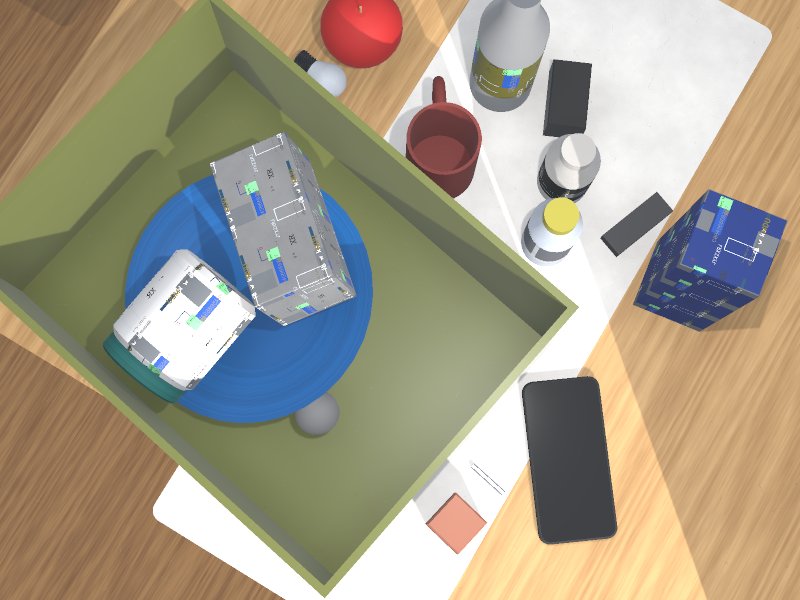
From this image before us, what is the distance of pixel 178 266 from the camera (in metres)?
1.071

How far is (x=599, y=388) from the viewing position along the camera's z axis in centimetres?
115.3

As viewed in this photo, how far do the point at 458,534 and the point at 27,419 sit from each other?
1138 millimetres

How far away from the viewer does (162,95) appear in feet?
3.630

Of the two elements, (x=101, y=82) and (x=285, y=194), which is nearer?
(x=285, y=194)

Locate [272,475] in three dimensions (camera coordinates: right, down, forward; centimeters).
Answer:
(-11.5, 15.8, 114.1)

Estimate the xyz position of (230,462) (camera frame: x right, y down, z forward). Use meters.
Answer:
(-0.153, 0.147, 1.143)

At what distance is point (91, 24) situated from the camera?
7.043 ft

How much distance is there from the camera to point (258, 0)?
1.220 metres

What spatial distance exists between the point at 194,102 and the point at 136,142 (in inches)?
3.06

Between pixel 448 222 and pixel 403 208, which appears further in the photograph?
pixel 403 208

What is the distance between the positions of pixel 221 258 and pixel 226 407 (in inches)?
5.42

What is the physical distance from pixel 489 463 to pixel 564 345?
129mm

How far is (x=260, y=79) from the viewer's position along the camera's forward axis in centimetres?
115.1

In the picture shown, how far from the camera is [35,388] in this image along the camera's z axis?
204.2cm

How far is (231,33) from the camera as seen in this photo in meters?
1.083
